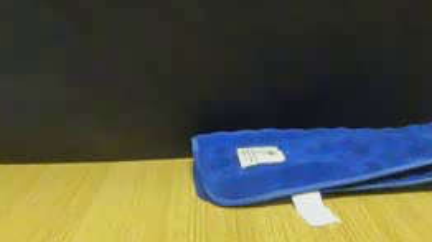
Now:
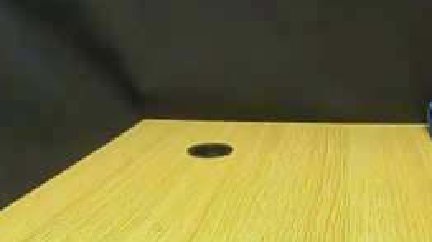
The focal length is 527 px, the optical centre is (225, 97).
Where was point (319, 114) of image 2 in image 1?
[76, 153]
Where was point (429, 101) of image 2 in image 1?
[192, 135]
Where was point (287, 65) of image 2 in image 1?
[37, 104]
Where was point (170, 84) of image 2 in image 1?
out of view
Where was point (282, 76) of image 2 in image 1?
[34, 116]
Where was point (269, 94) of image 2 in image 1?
[24, 135]
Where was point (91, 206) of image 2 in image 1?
out of view
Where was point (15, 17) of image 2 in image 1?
out of view
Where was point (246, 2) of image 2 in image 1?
out of view
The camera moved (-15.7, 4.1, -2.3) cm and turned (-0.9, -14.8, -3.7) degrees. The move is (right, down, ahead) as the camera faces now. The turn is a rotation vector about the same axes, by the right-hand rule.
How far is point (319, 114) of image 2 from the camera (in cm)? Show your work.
In image 1: (76, 153)
Lens distortion: too large to triangulate
Estimated depth ≈ 74.8 cm
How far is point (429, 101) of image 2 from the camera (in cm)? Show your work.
In image 1: (192, 135)
Lens distortion: too large to triangulate
Estimated depth ≈ 69.7 cm
